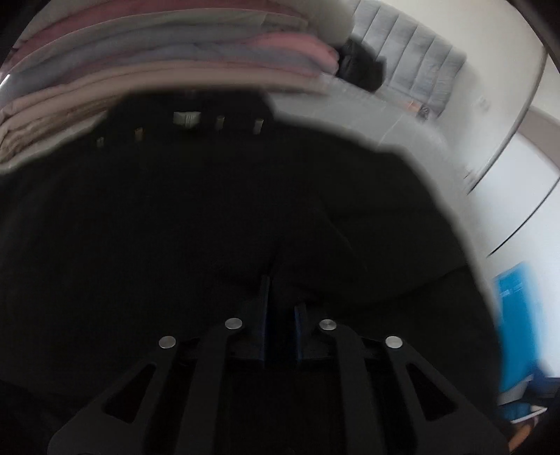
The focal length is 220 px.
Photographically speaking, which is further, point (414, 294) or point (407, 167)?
point (407, 167)

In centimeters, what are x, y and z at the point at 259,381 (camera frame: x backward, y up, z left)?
(-10.7, -9.4, 1.2)

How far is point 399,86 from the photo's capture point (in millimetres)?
1139

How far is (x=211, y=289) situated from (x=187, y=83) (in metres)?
0.406

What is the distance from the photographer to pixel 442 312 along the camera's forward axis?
174mm

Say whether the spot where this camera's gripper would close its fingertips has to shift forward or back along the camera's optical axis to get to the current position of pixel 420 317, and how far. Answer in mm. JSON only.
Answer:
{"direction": "forward", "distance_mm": 38}

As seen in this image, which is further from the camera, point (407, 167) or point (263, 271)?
point (407, 167)

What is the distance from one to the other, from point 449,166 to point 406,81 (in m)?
1.088

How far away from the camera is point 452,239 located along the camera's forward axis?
0.720 feet

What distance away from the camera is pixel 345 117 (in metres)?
0.462

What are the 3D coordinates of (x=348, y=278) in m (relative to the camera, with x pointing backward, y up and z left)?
(-0.156, -0.039, -0.054)

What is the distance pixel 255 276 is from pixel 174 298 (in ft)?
0.168

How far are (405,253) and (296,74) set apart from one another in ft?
1.675

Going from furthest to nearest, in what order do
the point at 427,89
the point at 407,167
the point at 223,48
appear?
1. the point at 427,89
2. the point at 223,48
3. the point at 407,167

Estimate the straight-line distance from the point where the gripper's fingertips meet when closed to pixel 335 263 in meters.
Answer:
0.047

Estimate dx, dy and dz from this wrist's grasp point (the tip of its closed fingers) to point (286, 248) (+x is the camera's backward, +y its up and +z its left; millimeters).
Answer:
(-10, 21, -6)

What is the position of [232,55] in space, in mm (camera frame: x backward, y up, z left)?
(-361, 383, 102)

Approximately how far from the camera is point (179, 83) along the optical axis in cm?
31.8

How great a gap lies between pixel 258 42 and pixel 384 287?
555mm

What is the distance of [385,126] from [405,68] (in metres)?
1.173

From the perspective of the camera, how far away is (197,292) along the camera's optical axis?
0.381 ft

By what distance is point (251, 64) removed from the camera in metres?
0.392

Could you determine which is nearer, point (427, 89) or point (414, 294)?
point (414, 294)

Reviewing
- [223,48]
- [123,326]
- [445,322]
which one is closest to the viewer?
[123,326]

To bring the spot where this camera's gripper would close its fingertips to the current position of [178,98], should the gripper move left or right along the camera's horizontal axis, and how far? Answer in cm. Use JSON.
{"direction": "left", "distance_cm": 16.8}

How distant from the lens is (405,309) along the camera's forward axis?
171 millimetres

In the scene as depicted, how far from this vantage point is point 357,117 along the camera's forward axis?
0.492 metres
